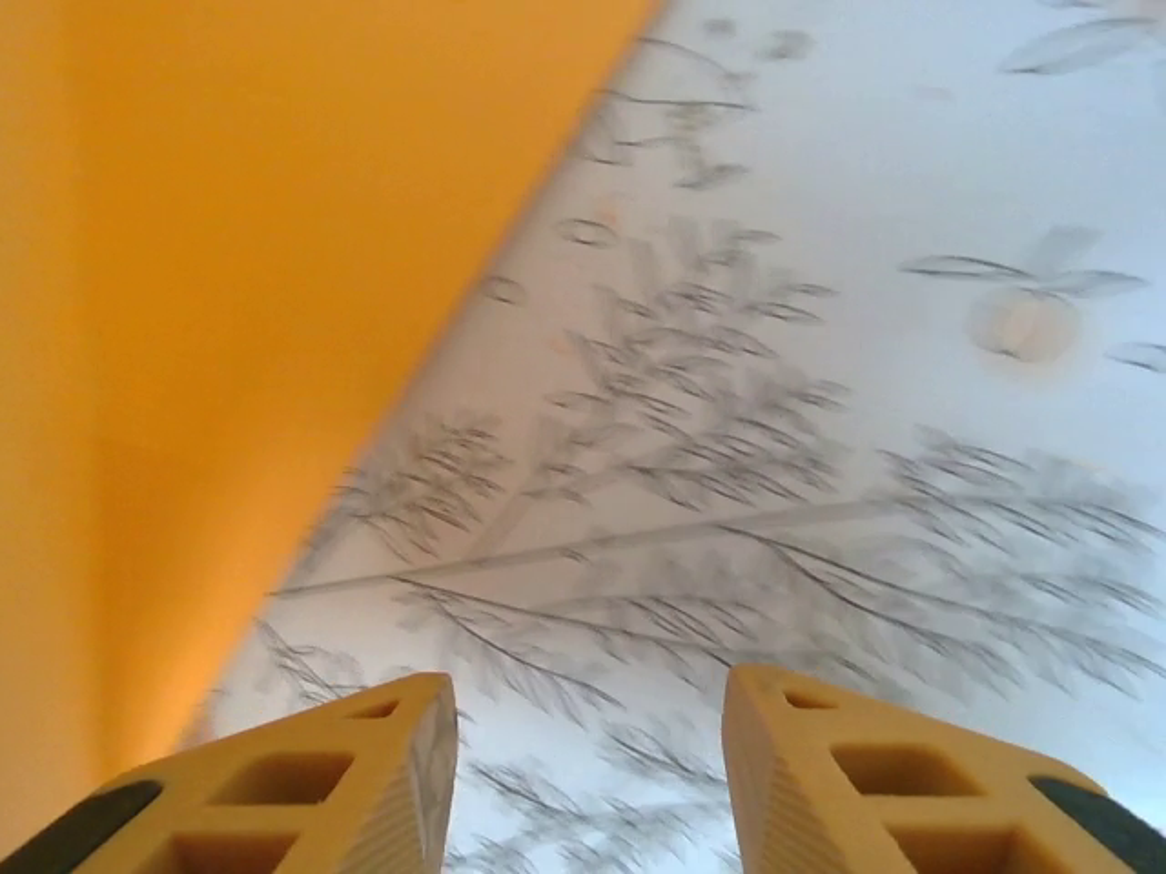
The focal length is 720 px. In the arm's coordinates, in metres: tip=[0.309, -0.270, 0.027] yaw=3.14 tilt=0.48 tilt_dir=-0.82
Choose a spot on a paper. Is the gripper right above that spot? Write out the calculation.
Paper: pixel (219, 274)
Going straight down, the gripper lands at: (630, 649)
Gap right in the picture ≈ -0.071 m
Gap up in the picture ≈ 0.062 m
Picture right, in the arm's axes = (cos(yaw), sin(yaw)) = (cos(3.14), sin(3.14)) = (-1.000, 0.002)
Picture up, in the arm's axes = (-sin(yaw), cos(yaw)) = (-0.002, -1.000)
Move = gap right × picture right + gap up × picture up = -0.071 × (-1.000, 0.002) + 0.062 × (-0.002, -1.000) = (0.071, -0.062) m
Target = tip + move = (0.309, -0.270) + (0.071, -0.062) = (0.380, -0.332) m
Distance to move = √(0.071² + (-0.062)²) = 0.094 m
Lined up (within 0.02 m)? 0.094 ≥ 0.02, so no
